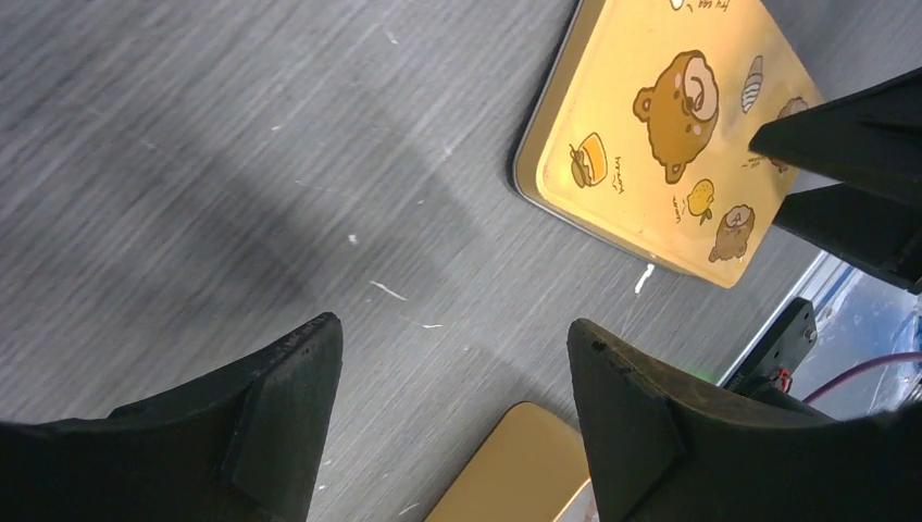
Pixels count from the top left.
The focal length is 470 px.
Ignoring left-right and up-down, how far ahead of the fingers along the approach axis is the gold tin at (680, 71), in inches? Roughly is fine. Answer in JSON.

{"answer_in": 4}

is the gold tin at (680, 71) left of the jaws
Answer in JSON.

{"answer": false}

